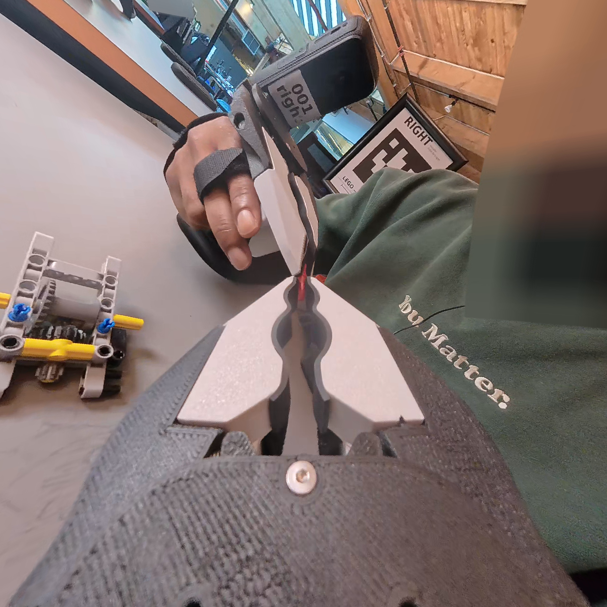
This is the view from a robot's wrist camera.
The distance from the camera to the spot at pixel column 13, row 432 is 103 mm.
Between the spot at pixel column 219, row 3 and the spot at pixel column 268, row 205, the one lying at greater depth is the spot at pixel column 219, row 3.
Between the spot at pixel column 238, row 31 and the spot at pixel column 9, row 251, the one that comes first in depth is the spot at pixel column 9, row 251.
